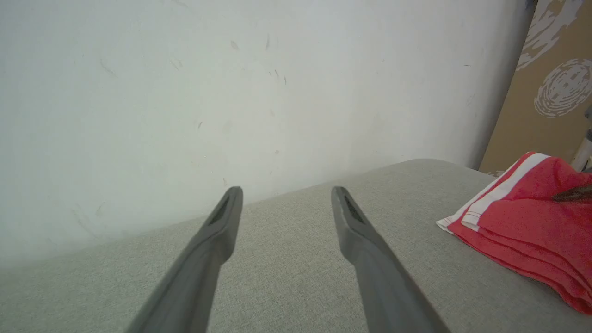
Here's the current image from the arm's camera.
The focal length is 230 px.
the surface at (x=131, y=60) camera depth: 0.349 meters
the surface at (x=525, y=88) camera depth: 0.736 meters
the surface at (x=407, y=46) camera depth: 0.583 meters
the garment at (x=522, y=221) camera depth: 0.245 meters
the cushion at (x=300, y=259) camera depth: 0.264 meters
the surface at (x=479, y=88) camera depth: 0.812 meters
